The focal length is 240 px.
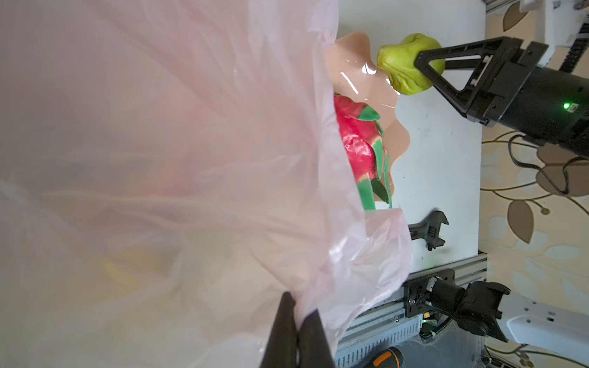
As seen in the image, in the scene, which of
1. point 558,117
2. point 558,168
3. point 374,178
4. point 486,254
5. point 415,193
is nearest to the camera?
point 558,117

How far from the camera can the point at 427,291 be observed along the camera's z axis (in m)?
0.511

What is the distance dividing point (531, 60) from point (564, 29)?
65 millimetres

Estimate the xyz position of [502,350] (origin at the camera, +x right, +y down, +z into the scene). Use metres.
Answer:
(0.609, 0.453, 0.688)

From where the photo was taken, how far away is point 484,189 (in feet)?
2.387

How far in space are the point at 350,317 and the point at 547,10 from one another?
0.307 metres

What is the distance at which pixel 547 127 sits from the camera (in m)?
0.200

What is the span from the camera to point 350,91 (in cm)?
35.8

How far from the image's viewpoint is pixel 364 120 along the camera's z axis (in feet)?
0.932

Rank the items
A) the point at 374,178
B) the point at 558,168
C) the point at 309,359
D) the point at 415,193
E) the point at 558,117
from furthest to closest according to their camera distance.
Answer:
the point at 558,168
the point at 415,193
the point at 374,178
the point at 558,117
the point at 309,359

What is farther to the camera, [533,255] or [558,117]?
[533,255]

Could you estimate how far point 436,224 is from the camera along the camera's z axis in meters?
0.541

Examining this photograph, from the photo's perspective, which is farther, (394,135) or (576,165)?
(576,165)

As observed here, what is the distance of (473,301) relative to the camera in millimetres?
426

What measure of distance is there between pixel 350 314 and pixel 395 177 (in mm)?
419

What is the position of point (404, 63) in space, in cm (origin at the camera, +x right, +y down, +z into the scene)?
(12.5, -12.9, 25.8)

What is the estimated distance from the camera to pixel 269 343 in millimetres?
71

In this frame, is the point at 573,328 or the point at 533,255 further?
the point at 533,255

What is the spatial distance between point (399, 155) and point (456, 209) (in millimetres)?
351

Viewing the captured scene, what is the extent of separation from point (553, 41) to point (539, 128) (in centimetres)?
7.9

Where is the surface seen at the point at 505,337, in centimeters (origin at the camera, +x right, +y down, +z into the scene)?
(34.7, 23.4, 38.7)

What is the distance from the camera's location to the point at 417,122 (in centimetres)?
51.2

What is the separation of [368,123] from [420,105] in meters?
0.313
